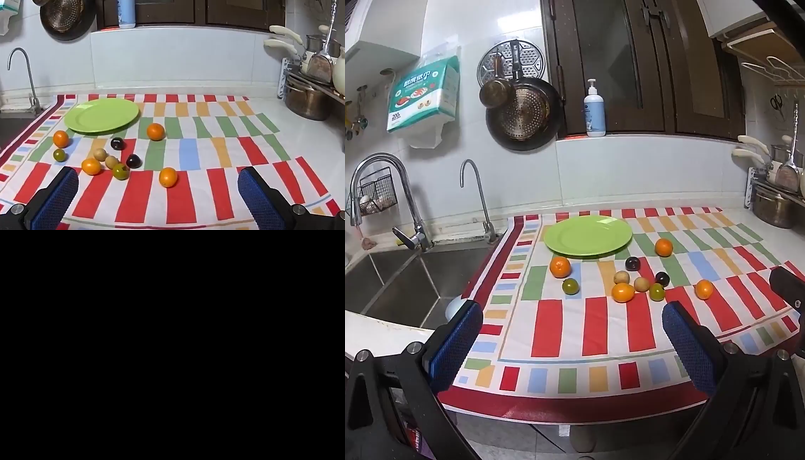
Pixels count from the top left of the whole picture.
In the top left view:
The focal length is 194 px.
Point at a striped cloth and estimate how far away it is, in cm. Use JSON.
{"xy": [149, 196], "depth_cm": 29.0}
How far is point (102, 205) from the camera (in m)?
0.27
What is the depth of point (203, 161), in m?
0.37
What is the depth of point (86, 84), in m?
0.68
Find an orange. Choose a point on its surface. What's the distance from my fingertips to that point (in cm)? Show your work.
Where the fingertips would meet: at (160, 163), depth ≈ 12.9 cm
Orange: at (167, 177), depth ≈ 30.3 cm
Forward = object depth - fingertip depth = 30.3 - 12.9 = 17.4 cm
Right of the fingertips ≈ 1.4 cm
Down from the fingertips ≈ 7.3 cm
Total distance = √(forward² + right² + down²) = √(17.4² + 1.4² + 7.3²) = 18.9 cm
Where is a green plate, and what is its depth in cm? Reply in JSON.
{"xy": [102, 116], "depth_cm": 55.1}
